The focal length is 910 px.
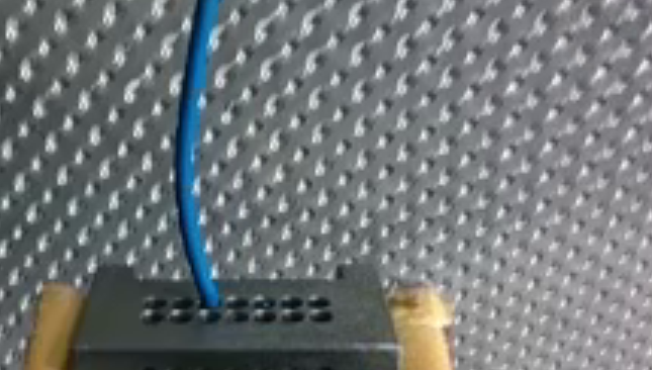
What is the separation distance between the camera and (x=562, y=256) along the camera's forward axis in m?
0.481

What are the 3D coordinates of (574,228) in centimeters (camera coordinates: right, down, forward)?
(12.3, 2.2, 47.2)

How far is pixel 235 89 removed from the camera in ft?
1.253

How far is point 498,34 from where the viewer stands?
0.392 meters

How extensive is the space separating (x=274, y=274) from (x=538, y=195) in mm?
133

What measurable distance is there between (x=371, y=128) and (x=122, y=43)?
0.117 metres

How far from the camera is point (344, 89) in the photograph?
1.290 feet

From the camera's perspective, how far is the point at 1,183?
0.390 metres

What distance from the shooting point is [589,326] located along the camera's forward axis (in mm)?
520

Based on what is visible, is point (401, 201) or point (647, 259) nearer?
point (401, 201)

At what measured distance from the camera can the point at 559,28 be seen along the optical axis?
15.56 inches

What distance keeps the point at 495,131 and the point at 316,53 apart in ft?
0.316

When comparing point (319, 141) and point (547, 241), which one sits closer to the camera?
point (319, 141)

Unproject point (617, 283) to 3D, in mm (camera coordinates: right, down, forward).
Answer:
(153, 52, 504)

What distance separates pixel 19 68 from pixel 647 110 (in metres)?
0.278

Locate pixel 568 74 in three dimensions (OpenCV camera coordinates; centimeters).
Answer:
(10.4, -4.8, 41.1)

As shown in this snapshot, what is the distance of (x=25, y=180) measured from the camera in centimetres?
39.5

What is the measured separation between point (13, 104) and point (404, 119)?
0.554 feet

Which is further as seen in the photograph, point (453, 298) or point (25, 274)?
point (453, 298)

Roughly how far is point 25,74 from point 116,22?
44mm

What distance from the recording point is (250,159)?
0.406 m

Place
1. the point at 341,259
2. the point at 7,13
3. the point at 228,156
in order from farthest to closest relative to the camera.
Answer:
the point at 341,259
the point at 228,156
the point at 7,13

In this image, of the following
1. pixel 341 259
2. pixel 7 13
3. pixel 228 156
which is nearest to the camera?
pixel 7 13
